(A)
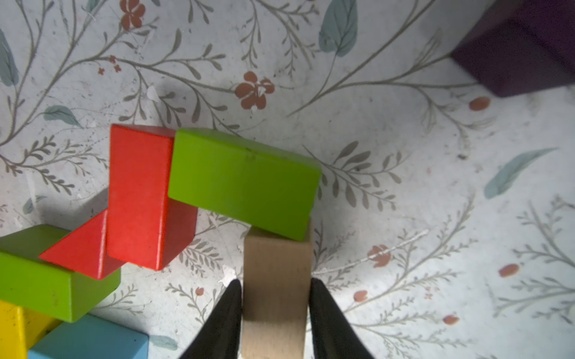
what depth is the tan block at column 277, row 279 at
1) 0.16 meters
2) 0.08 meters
2

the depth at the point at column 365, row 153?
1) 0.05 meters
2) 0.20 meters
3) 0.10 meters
3

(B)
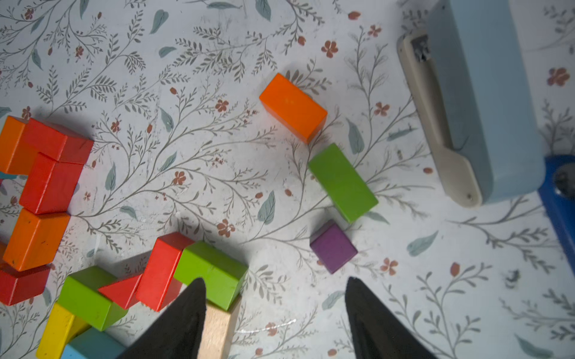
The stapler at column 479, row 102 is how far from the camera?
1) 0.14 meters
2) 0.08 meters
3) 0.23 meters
1

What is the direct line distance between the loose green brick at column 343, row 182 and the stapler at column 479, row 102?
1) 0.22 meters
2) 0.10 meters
2

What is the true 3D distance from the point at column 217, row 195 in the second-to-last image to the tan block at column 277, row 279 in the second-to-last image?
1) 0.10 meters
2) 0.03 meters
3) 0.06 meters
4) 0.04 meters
4

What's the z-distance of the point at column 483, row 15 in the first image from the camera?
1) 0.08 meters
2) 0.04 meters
1

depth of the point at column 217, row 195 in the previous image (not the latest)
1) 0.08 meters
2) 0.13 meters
1

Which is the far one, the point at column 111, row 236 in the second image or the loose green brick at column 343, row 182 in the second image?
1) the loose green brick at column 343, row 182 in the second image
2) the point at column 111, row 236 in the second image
2

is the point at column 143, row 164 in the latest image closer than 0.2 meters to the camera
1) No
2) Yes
1

